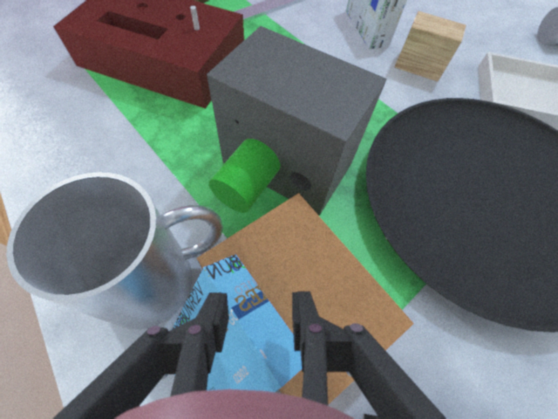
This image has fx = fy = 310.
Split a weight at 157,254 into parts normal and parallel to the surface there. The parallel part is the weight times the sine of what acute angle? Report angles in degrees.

90

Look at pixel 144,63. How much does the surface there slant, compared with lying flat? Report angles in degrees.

90

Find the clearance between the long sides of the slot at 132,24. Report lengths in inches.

0.9

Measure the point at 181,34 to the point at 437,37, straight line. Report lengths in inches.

11.7

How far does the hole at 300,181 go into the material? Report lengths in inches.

0.4

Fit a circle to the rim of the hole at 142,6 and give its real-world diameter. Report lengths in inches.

0.5

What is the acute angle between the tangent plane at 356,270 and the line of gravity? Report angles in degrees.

90

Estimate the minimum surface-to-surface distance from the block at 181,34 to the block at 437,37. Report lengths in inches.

7.9

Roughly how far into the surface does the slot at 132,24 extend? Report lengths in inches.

0.7

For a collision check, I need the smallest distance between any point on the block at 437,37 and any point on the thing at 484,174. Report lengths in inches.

2.1

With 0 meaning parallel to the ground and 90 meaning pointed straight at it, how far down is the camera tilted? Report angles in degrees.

62

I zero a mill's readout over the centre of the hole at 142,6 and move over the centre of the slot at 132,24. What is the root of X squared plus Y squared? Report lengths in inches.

1.5

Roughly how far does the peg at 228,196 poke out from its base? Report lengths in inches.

2.0

